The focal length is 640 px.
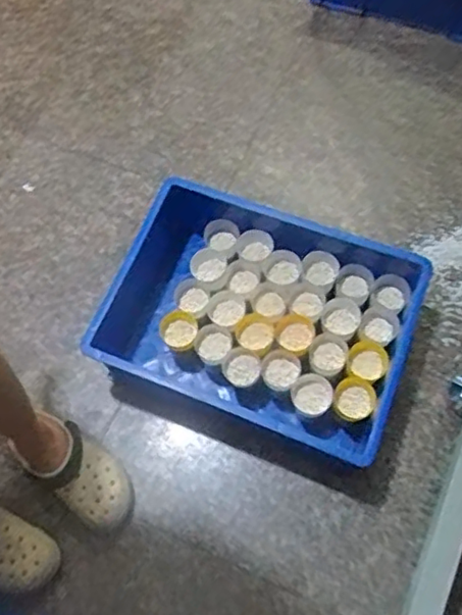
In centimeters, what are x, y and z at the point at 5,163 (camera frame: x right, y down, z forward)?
(-46.7, -29.8, 130.8)

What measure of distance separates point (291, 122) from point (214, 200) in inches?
12.31

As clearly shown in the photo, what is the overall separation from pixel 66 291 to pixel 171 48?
0.598 m

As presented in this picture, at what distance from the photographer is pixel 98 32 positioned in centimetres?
140.5

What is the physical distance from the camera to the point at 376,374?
1027 millimetres

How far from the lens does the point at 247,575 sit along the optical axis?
1017 mm

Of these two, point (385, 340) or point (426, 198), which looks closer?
point (385, 340)

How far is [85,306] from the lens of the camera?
1.191m

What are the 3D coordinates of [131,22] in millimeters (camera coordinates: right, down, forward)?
(-226, -643, 1417)

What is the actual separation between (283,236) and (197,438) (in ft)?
1.209

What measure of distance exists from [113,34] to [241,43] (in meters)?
0.297

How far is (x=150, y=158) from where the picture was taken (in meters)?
1.287

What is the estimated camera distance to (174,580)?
3.351 ft

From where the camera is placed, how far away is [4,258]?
3.994 ft

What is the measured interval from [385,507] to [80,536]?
0.489 meters

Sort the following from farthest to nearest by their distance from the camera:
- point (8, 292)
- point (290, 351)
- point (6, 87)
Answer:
1. point (6, 87)
2. point (8, 292)
3. point (290, 351)

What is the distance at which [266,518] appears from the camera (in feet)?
3.418

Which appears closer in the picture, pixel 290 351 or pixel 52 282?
pixel 290 351

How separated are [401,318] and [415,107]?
1.686 feet

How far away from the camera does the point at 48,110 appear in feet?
4.350

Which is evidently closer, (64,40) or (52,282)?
(52,282)

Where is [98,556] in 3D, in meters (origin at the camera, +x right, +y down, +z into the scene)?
(-0.211, 0.395, 1.040)

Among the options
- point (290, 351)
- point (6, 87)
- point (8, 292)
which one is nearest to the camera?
point (290, 351)
